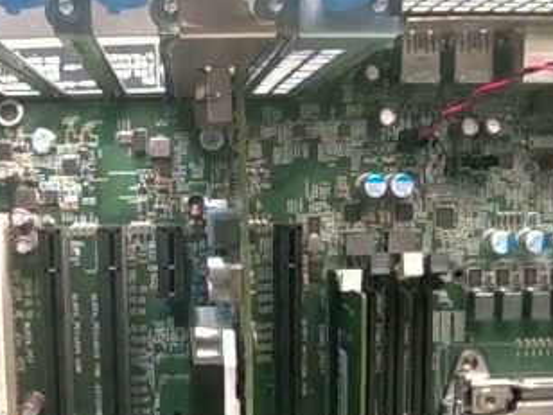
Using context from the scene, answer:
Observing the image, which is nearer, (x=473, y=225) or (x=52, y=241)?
(x=52, y=241)

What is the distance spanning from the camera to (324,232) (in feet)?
0.836

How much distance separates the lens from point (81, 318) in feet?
0.798

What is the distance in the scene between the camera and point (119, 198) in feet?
0.802

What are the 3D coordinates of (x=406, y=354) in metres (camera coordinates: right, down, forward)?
(0.046, 0.053, 0.258)

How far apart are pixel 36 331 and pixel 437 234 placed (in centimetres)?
14.7

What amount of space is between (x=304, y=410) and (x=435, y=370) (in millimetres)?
50

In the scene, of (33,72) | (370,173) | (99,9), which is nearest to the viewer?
(99,9)

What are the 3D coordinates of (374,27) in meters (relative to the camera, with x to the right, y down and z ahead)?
(0.019, -0.035, 0.144)

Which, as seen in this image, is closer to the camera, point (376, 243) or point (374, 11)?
point (374, 11)

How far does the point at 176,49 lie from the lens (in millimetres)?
152

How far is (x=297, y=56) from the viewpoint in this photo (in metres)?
0.164

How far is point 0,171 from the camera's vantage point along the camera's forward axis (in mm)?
233

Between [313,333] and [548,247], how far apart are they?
9.0cm

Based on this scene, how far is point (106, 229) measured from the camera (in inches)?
9.52

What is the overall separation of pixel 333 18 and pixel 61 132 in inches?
5.14

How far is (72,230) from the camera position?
0.794 feet
